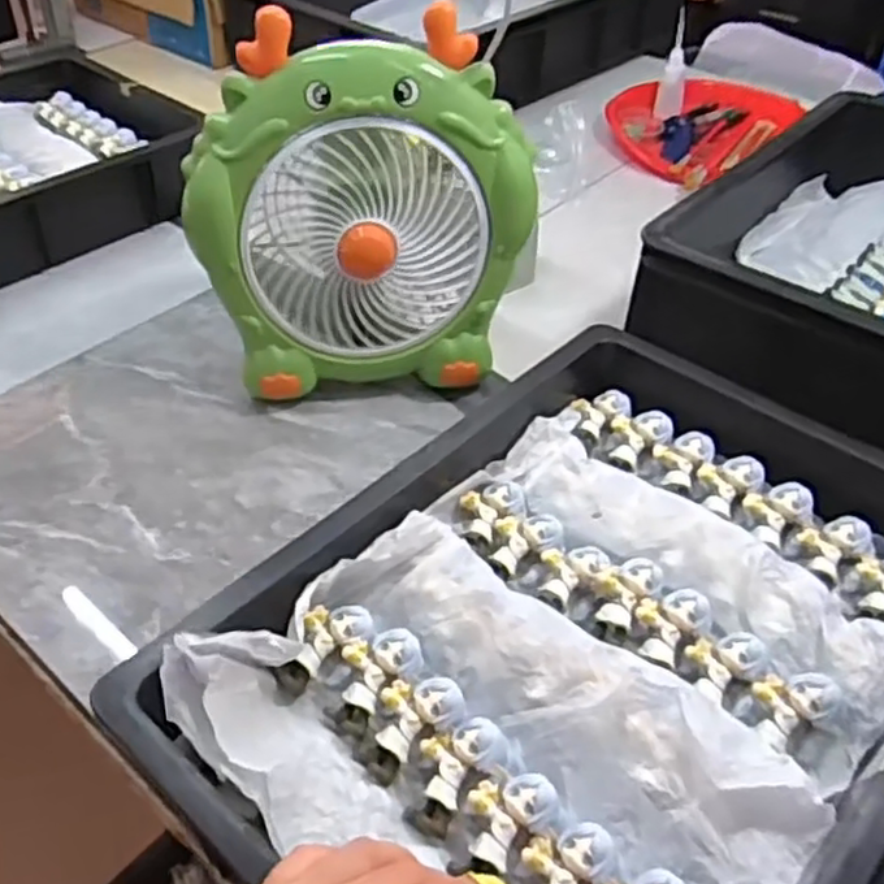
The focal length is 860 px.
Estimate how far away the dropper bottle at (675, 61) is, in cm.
109.1
